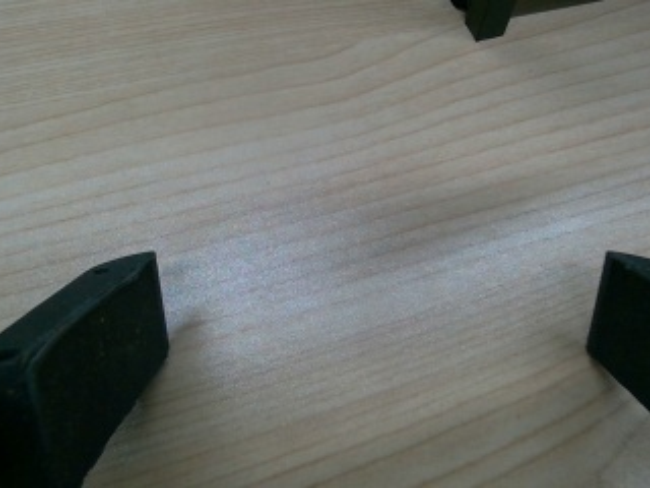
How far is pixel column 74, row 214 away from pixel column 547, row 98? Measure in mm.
Looks like 186 mm.
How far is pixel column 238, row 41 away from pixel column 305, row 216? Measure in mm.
Looks like 90 mm.
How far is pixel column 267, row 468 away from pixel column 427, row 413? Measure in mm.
Looks like 47 mm.
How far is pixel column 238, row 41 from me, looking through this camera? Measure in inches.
Around 7.4 in.
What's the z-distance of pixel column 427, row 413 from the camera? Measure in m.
0.126 m or so.
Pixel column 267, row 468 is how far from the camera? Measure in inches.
It's 4.7 in away.
